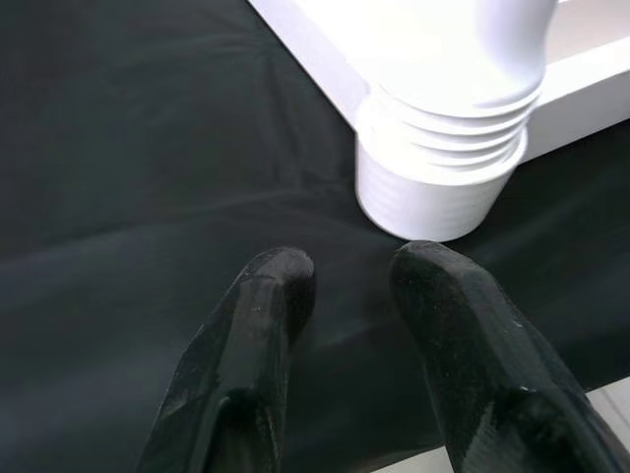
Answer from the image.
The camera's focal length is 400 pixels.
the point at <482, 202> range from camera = 12.9 cm
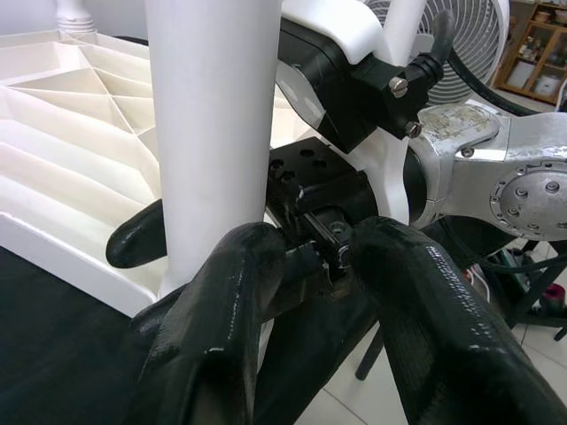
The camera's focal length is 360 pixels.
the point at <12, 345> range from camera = 19.8 cm
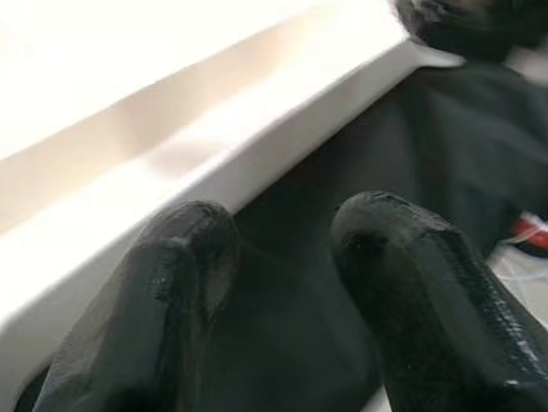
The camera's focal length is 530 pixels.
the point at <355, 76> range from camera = 27.0 cm
